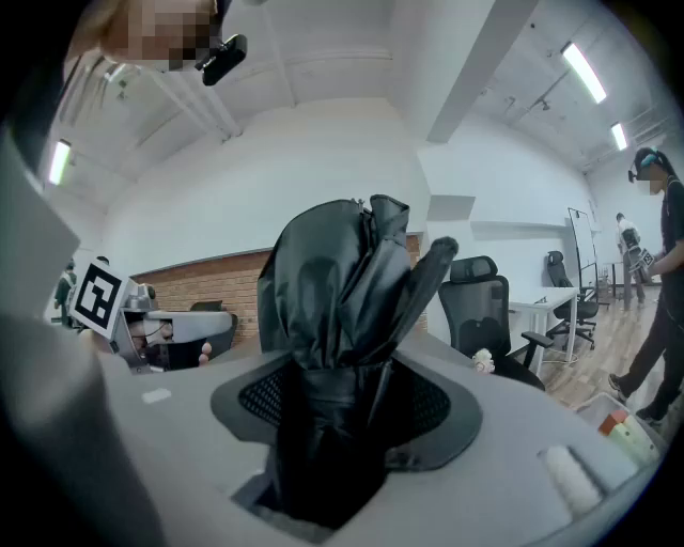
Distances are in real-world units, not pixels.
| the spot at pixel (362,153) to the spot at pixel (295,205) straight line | 72.6 cm |
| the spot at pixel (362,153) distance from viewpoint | 118.4 cm |
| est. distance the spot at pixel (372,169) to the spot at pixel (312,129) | 74.5 cm |
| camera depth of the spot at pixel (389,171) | 116.5 cm |
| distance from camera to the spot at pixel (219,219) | 118.3 cm |
